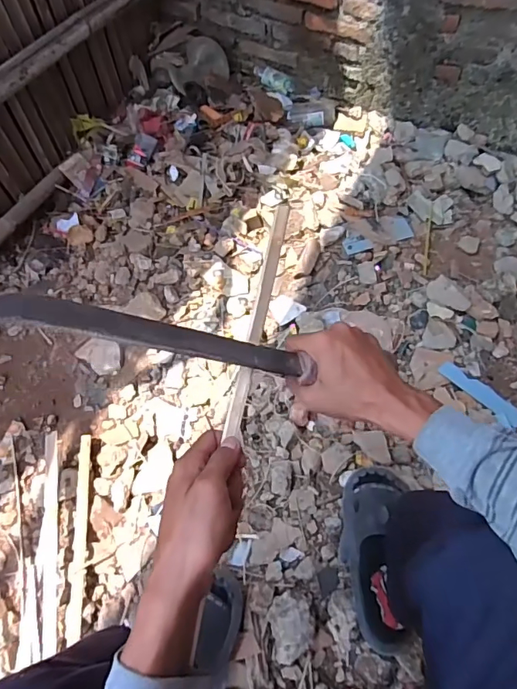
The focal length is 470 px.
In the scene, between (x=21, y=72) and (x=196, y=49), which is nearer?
(x=21, y=72)

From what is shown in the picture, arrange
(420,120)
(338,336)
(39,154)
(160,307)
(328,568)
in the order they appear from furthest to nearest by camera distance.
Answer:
(420,120) > (39,154) > (160,307) > (328,568) > (338,336)

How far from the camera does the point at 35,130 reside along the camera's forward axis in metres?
1.298

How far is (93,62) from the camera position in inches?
55.19

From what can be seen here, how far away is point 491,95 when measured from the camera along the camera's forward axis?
135.6 centimetres

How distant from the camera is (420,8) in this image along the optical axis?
4.066ft

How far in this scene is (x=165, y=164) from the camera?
1391 mm

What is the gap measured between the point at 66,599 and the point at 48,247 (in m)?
0.914

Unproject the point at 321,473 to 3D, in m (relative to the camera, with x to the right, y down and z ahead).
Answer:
(0.131, 0.267, 0.981)

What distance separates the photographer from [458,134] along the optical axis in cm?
146.2

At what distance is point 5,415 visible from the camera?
3.633 ft

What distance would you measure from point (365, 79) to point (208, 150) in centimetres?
55.6

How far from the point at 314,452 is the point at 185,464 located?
63.7 centimetres

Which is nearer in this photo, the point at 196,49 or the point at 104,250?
the point at 104,250

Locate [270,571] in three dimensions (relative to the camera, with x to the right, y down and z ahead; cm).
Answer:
(2.3, 42.6, 90.0)

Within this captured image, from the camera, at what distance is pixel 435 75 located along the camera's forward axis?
53.86 inches

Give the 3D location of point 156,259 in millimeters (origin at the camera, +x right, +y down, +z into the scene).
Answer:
(-282, -238, 1272)

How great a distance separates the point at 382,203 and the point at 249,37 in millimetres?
767

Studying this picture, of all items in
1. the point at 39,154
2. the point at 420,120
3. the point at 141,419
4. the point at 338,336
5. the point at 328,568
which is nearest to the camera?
the point at 338,336

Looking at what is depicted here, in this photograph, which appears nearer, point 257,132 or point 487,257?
point 487,257

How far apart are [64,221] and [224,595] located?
3.499ft

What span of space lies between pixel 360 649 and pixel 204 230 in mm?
1034

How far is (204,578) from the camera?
0.348m
